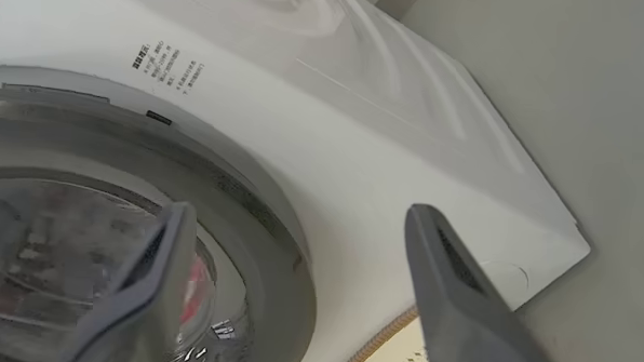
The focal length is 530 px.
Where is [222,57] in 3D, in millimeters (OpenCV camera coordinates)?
(-76, -93, 391)

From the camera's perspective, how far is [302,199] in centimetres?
48.1

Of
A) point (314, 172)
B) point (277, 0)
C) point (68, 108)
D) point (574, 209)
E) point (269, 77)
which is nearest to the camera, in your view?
point (68, 108)

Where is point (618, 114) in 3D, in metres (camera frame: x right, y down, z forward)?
(0.349, -0.080, 0.649)

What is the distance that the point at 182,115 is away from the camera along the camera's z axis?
0.417m

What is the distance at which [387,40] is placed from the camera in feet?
2.392

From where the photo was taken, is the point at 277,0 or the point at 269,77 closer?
the point at 269,77

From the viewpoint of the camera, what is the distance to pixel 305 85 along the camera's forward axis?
0.427 m

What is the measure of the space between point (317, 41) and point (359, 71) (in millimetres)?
53

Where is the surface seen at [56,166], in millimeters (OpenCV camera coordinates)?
(-210, -11, 401)

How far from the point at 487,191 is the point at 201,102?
0.277 meters

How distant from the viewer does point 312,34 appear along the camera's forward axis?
539 millimetres

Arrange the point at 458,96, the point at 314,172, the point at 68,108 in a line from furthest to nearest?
the point at 458,96 → the point at 314,172 → the point at 68,108

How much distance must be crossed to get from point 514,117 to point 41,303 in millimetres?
685

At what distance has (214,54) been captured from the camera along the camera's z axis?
389mm

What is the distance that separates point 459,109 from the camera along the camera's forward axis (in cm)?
68.1

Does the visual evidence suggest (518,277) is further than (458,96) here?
No

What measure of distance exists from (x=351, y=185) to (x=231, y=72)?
151mm

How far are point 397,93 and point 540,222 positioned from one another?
0.635 feet

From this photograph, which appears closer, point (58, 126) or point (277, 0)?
point (58, 126)

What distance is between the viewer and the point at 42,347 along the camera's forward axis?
1.943 ft

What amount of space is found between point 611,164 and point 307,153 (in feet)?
1.263

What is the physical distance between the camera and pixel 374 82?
544 millimetres
